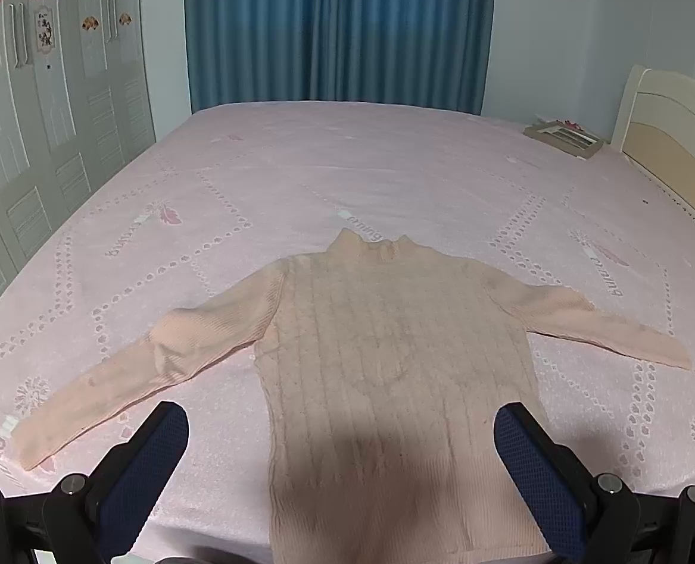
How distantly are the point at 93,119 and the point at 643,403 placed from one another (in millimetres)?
2481

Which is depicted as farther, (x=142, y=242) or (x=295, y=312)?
(x=142, y=242)

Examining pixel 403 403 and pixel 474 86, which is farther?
pixel 474 86

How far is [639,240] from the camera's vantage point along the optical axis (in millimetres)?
757

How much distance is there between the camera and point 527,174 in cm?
101.7

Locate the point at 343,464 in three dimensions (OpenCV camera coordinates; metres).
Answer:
(-0.004, 0.179, 0.327)

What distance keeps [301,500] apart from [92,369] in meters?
0.319

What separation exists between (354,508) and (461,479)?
0.360 ft

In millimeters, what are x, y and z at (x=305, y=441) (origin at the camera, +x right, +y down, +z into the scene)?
(-42, 162, 347)

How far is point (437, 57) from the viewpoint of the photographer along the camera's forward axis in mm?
1636

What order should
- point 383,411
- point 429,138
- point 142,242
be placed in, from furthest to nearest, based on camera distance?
point 429,138 → point 142,242 → point 383,411

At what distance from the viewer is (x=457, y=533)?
0.269m

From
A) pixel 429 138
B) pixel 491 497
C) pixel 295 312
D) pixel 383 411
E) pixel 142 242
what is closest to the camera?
pixel 491 497

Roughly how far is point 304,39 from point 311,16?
0.138 metres

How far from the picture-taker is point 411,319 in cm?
48.3

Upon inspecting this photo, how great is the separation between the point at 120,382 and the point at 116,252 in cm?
33.5

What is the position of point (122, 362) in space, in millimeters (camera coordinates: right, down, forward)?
(-295, 102, 406)

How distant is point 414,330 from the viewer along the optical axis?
1.530 ft

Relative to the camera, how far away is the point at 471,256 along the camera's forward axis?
63.3cm

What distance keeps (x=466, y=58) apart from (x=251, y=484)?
2.115 meters

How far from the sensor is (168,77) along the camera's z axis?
1.892 meters

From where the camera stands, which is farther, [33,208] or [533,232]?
[33,208]

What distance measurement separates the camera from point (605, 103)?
176.4 centimetres
